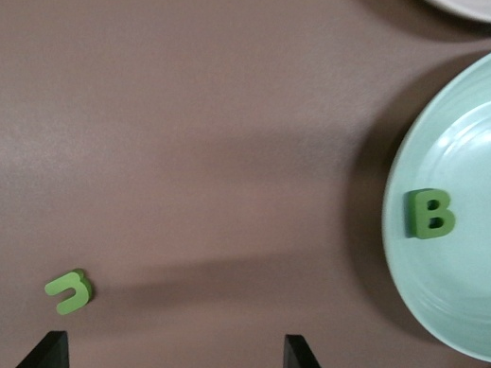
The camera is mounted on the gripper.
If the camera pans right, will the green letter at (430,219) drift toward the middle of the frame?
yes
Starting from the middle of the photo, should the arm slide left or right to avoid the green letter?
left
